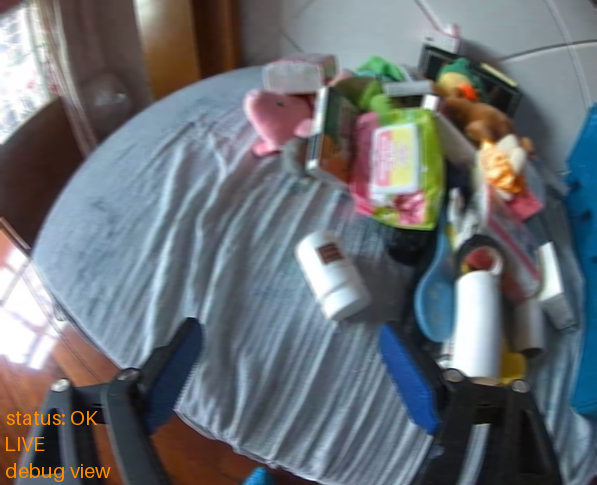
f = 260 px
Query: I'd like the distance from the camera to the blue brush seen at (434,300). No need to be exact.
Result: ~8 inches
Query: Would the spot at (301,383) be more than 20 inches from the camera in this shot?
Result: no
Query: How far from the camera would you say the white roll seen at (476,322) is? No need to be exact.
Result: ~7 inches
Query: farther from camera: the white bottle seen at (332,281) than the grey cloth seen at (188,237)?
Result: no
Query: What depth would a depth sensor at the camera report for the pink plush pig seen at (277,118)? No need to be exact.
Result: ~13 inches
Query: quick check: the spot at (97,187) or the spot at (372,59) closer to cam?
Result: the spot at (97,187)
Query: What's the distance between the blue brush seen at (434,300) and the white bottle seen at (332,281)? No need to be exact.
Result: ~4 inches
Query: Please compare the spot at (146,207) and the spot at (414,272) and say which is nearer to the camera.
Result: the spot at (414,272)
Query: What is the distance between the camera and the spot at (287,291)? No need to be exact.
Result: ~10 inches
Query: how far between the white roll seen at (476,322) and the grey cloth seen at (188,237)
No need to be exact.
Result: ~12 inches
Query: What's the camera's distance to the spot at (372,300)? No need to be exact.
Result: ~10 inches
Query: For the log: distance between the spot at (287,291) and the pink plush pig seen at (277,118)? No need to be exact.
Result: ~9 inches
